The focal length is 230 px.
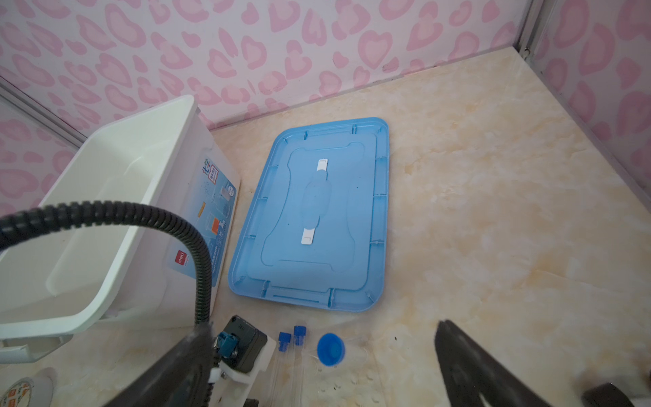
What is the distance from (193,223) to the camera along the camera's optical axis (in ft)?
1.082

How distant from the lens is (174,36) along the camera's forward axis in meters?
0.489

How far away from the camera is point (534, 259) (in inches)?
10.54

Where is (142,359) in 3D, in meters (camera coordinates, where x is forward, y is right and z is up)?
(0.353, -0.281, -0.225)

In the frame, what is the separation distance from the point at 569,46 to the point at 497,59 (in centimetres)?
9.9

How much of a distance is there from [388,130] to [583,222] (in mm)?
280

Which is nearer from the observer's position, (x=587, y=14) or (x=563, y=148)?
(x=563, y=148)

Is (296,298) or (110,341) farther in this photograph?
(110,341)

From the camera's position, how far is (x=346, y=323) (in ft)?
0.961

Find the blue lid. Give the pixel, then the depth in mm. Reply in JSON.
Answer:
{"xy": [317, 217], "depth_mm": 378}

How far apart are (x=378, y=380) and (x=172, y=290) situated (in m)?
0.265

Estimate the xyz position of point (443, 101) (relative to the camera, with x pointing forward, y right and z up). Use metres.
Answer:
(0.433, 0.228, 0.183)

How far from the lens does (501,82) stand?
0.413 meters

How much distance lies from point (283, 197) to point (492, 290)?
1.088 feet

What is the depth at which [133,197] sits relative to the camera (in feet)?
1.477

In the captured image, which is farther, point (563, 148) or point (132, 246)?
point (563, 148)

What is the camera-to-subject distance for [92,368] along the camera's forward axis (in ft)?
1.220

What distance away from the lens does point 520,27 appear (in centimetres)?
45.4
